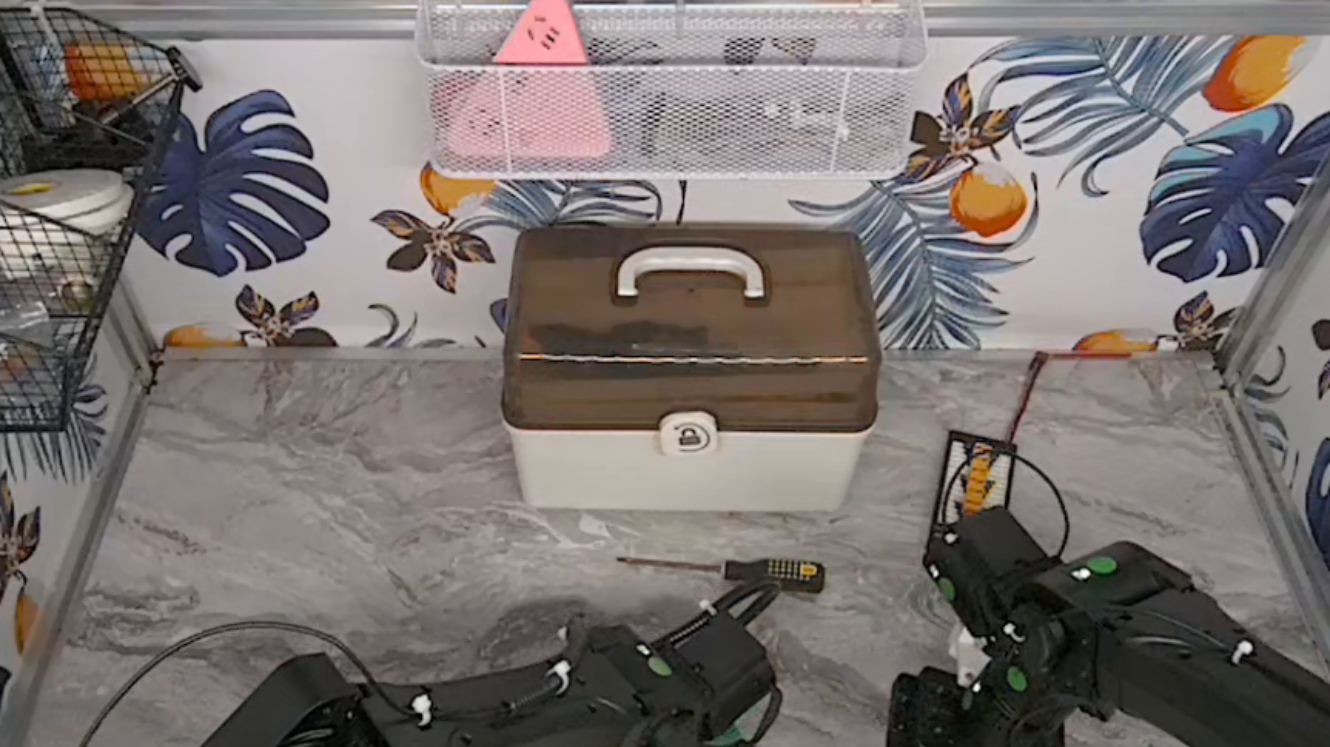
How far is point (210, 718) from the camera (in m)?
0.968
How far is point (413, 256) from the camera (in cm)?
117.9
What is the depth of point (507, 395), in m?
0.997
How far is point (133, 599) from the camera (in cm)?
104.6
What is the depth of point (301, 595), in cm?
104.9
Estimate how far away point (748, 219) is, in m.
1.133
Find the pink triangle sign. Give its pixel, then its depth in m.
(538, 87), 0.946 m
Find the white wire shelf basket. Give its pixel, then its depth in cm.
(681, 79), 95.4 cm
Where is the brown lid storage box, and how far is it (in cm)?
(644, 368), 94.5 cm
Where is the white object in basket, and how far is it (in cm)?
(63, 208), 81.7 cm
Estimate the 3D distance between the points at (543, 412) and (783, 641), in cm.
29.2
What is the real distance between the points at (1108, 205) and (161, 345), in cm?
99.9
